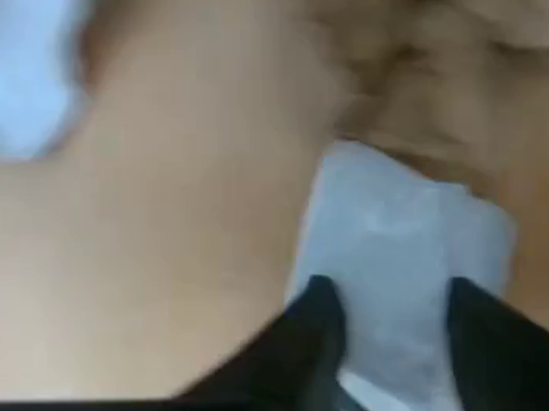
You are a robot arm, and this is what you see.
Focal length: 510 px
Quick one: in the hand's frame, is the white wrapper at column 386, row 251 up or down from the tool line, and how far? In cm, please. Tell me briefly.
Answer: Roughly 1.5 cm up.
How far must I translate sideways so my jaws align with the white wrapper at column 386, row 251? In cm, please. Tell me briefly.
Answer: Roughly 0.3 cm to the left.
